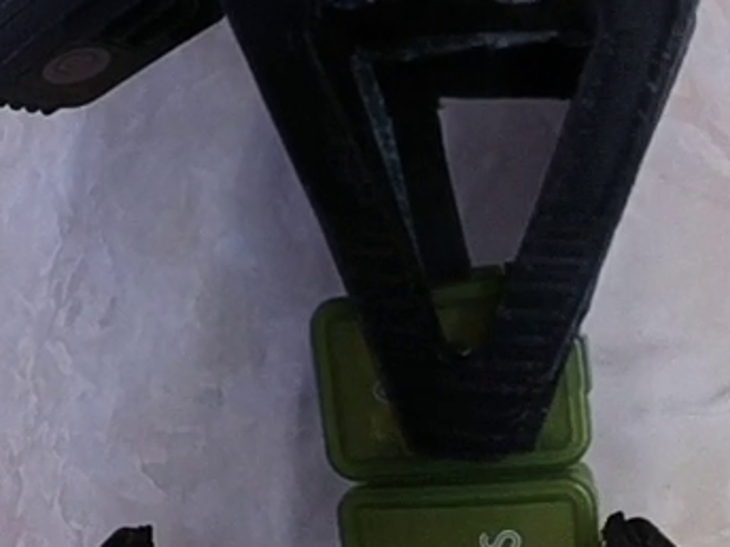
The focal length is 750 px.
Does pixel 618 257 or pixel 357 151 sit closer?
pixel 357 151

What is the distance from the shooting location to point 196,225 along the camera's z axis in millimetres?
228

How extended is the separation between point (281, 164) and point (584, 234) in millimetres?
145

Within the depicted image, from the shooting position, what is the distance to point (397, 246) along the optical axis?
9.4 cm

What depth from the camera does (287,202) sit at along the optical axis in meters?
0.21

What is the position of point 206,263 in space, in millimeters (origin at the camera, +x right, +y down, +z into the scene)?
(-48, -3, 223)

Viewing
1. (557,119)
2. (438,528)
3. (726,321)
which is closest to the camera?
(438,528)

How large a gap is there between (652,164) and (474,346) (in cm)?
9.4

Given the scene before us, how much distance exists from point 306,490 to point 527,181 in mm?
98

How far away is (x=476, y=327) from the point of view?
9.8 cm

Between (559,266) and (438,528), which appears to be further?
(438,528)

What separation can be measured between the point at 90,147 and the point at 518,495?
0.21m

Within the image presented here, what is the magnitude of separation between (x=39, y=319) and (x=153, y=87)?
3.70 inches

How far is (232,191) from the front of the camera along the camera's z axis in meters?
0.22

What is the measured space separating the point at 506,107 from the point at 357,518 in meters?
0.12

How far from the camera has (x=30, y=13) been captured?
0.410 ft

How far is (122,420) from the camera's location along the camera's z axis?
0.23 meters

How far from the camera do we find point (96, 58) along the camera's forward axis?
0.14 m

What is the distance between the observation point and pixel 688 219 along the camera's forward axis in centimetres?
15.9

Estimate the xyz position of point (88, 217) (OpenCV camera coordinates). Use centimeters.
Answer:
(-9.8, -1.9, 25.4)

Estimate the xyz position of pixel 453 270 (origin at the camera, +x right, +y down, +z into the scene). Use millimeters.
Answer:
(12, 0, 105)

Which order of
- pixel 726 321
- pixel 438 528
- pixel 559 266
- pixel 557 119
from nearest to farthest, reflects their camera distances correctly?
1. pixel 559 266
2. pixel 438 528
3. pixel 726 321
4. pixel 557 119

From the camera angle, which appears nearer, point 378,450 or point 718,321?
point 378,450
